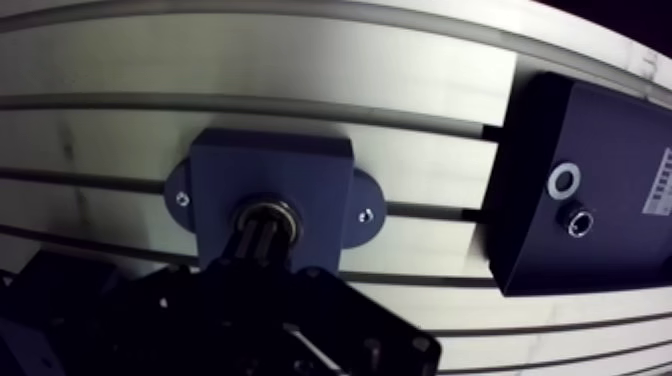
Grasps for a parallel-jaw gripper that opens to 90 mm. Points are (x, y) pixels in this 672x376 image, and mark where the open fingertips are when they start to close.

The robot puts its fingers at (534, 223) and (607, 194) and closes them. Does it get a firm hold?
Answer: Yes

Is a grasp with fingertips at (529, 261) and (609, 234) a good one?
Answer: No

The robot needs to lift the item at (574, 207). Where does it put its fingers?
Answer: [[551, 239], [594, 190]]

